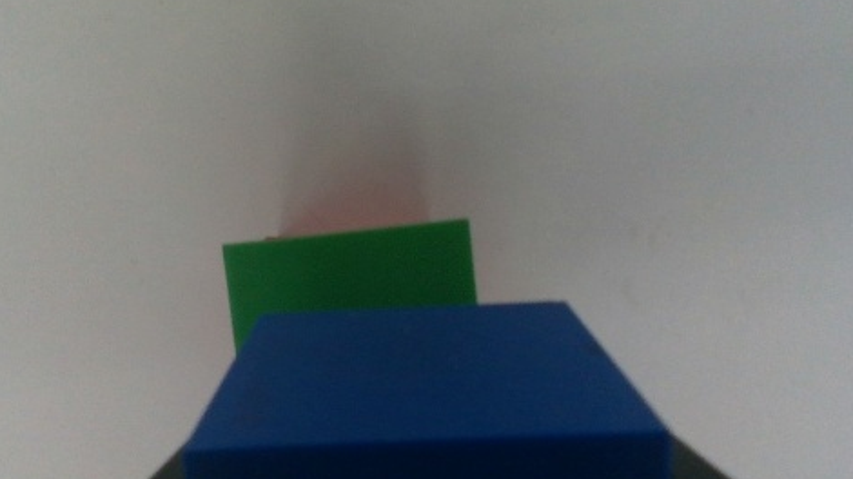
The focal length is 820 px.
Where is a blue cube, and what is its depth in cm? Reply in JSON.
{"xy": [427, 452], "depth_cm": 9.6}
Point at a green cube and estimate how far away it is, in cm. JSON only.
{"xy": [385, 267], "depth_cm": 17.6}
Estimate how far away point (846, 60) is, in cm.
25.6
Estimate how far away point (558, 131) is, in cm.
25.7
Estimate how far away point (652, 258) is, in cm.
26.0
